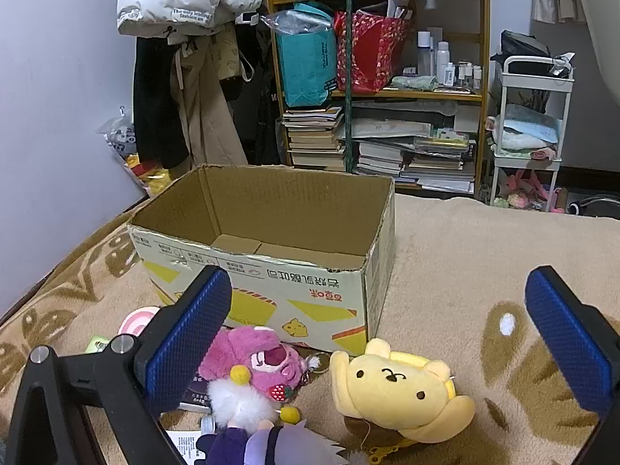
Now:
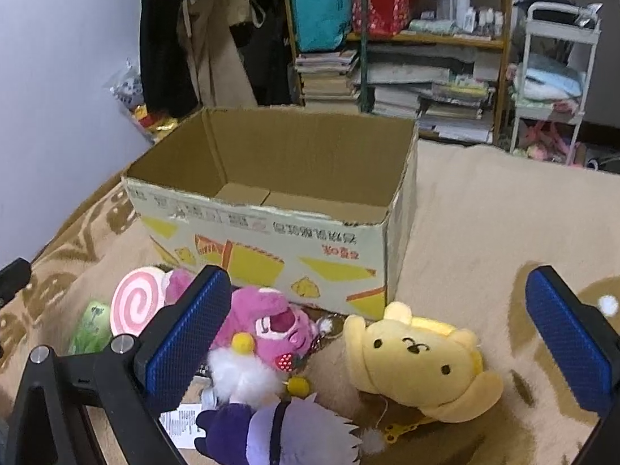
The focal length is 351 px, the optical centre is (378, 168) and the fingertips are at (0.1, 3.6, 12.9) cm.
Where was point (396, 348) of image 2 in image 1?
[376, 378]
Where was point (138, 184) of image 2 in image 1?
[143, 231]
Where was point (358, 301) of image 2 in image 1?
[342, 339]
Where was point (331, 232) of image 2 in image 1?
[317, 278]
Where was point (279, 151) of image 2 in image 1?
[269, 206]
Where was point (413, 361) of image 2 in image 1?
[392, 389]
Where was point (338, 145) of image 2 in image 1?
[322, 200]
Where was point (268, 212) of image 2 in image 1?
[262, 260]
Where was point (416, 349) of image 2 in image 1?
[394, 378]
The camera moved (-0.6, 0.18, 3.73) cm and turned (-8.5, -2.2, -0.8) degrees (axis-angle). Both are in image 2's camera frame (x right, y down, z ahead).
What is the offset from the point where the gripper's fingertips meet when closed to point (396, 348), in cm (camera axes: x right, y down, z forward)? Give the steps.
Same point in image 1: (376, 378)
Lens distortion: too large to triangulate
Depth by eye ≈ 20.2 cm
Right of the camera ≈ 1.2 cm
Down from the camera ≈ 11.5 cm
Offset = (right, down, depth) - fingertips = (1.2, 11.5, 20.2) - (0.1, 3.6, 12.9) = (1.1, 7.9, 7.3) cm
If I closed now, would that point be between the fingertips? no
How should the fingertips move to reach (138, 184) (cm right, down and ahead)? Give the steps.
Same point in image 1: (143, 231)
Lens distortion: too large to triangulate
Depth by eye ≈ 24.1 cm
Right of the camera ≈ -19.9 cm
Down from the camera ≈ 1.3 cm
Offset = (right, down, depth) - fingertips = (-19.9, 1.3, 24.1) - (0.1, 3.6, 12.9) = (-20.0, -2.3, 11.2) cm
If I closed now, would that point be between the fingertips? no
